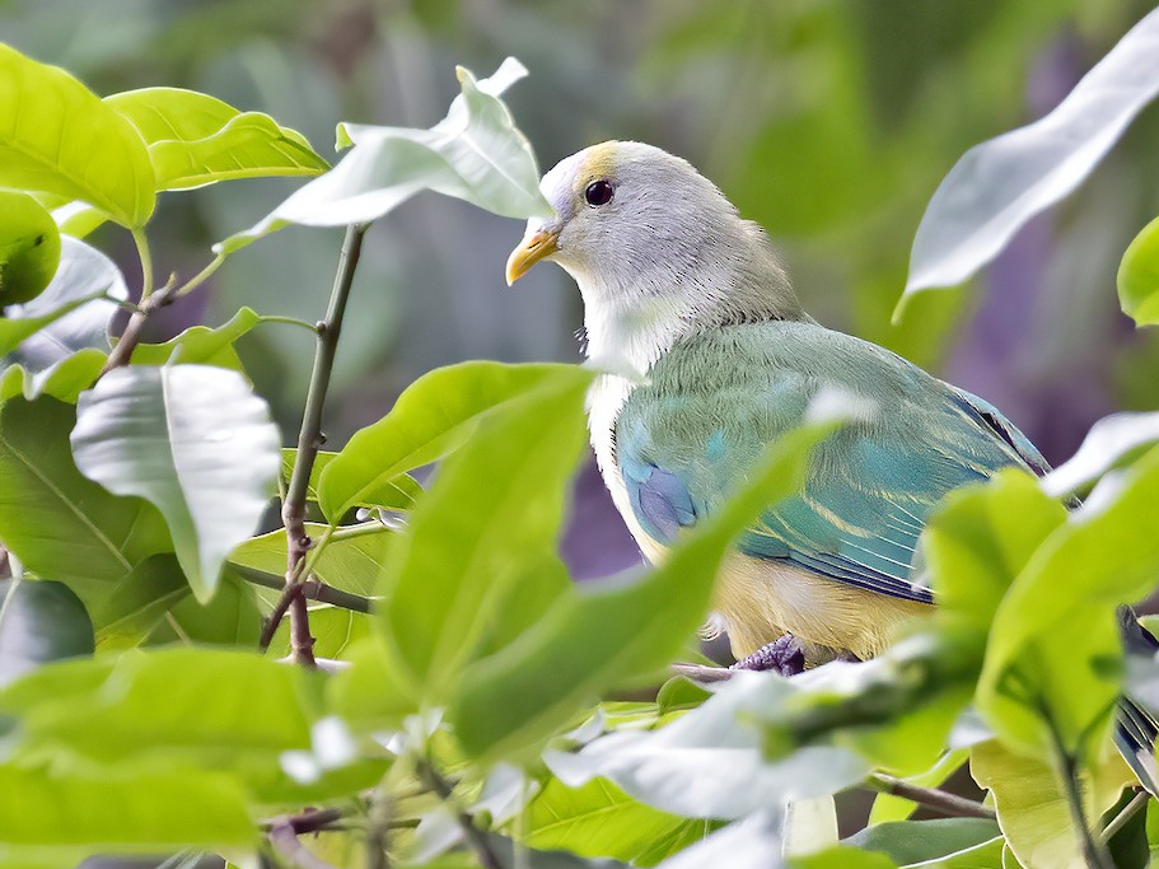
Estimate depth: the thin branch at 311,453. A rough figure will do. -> 69 cm
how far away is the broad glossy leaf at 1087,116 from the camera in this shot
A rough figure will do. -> 59 cm
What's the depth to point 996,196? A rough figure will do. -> 58 cm
